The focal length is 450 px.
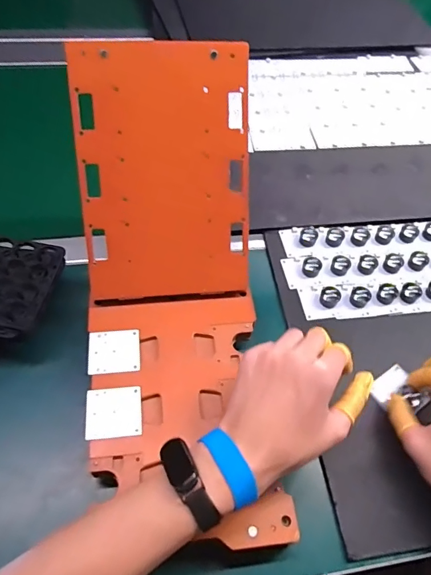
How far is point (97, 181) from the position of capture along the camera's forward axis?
41.4 cm

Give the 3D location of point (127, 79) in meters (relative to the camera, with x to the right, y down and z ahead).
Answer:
(-0.078, -0.184, 0.393)

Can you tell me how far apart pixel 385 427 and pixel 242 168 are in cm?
28.9

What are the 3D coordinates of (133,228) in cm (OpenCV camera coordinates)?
(-8.0, -5.7, 43.4)

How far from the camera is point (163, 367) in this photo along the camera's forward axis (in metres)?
0.425

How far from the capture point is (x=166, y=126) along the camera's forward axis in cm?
41.1

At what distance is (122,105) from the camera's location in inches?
15.66

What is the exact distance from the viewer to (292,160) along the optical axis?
0.633 metres

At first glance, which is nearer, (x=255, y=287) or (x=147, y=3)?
(x=255, y=287)

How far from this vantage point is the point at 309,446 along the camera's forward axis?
12.75 inches

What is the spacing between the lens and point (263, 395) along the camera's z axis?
331 millimetres

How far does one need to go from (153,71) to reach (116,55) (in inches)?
1.34

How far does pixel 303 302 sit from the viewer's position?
513 mm

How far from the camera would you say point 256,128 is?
0.658 meters

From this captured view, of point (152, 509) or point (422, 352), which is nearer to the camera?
point (152, 509)

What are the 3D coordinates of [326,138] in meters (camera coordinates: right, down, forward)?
(0.166, -0.222, 0.665)

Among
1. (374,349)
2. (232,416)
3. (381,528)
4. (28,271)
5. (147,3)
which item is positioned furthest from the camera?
(147,3)

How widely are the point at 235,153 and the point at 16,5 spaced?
1124 mm

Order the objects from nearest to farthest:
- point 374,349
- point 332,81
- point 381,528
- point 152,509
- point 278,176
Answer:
point 152,509, point 381,528, point 374,349, point 278,176, point 332,81

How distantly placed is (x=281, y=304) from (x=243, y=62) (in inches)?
9.92

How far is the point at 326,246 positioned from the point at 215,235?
7.09 inches

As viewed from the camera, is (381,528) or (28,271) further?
(28,271)

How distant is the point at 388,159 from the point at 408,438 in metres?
0.418
